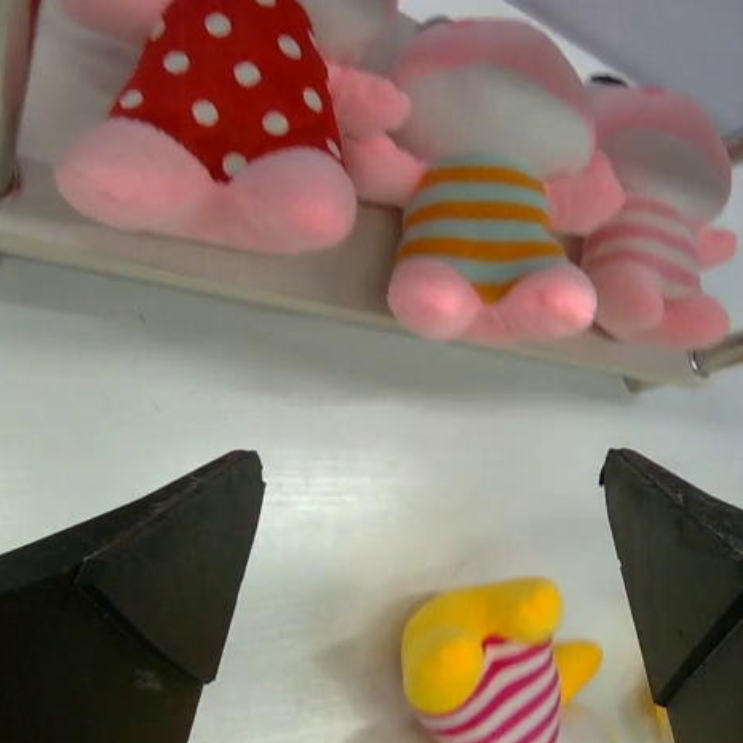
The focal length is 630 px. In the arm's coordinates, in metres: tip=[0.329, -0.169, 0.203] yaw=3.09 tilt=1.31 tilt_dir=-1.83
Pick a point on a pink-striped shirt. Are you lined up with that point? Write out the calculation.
Pink-striped shirt: at (507, 726)
Spot straight below the gripper: (196, 539)
Gap right in the picture: about 0.140 m
Gap up in the picture: about -0.085 m
Picture right, in the arm's axes = (cos(yaw), sin(yaw)) = (cos(3.09), sin(3.09)) = (-0.999, 0.052)
Picture up, in the arm's axes = (-sin(yaw), cos(yaw)) = (-0.052, -0.999)
Move = gap right * picture right + gap up * picture up = 0.140 * (-0.999, 0.052) + (-0.085) * (-0.052, -0.999) = (-0.135, 0.092) m
Target = tip + move = (0.329, -0.169) + (-0.135, 0.092) = (0.194, -0.077) m
Distance to move = sqrt((-0.135)^2 + 0.092^2) = 0.163 m
Lined up (within 0.02 m)? 0.163 >= 0.02, so no
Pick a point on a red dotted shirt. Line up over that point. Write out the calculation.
Red dotted shirt: at (230, 79)
Spot straight below the gripper: (196, 539)
Gap right in the picture: about -0.045 m, ignoring height (the point only appears right of the landing spot because of the viewpoint)
Gap up in the picture: about 0.141 m
Picture right, in the arm's axes = (cos(yaw), sin(yaw)) = (cos(3.09), sin(3.09)) = (-0.999, 0.052)
Picture up, in the arm's axes = (-sin(yaw), cos(yaw)) = (-0.052, -0.999)
Move = gap right * picture right + gap up * picture up = -0.045 * (-0.999, 0.052) + 0.141 * (-0.052, -0.999) = (0.038, -0.143) m
Target = tip + move = (0.329, -0.169) + (0.038, -0.143) = (0.367, -0.312) m
Distance to move = sqrt(0.038^2 + (-0.143)^2) = 0.148 m
Lined up before the move (within 0.02 m)? 0.148 >= 0.02, so no
